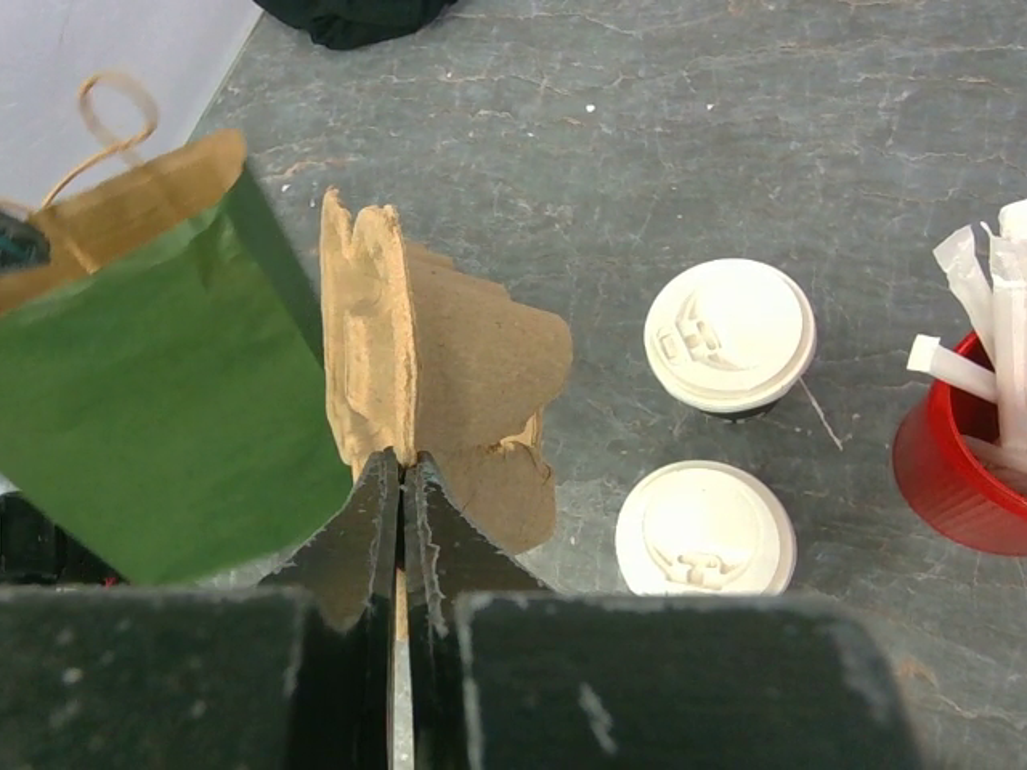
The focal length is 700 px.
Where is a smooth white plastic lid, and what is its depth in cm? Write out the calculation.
Location: (705, 525)
Opposite edges: (617, 527), (791, 527)
Apparent span = 791 − 617 = 174 px
Real span ≈ 8.8 cm
Distance from the camera = focal length × real span ÷ apparent span = 700 × 8.8 ÷ 174 = 35.4 cm
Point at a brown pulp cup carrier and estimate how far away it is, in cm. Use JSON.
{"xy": [445, 356], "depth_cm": 14.9}
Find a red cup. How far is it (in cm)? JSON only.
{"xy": [960, 498], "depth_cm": 33.2}
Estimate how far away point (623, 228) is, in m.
0.557
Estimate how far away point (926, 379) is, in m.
0.437
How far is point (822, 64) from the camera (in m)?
0.519
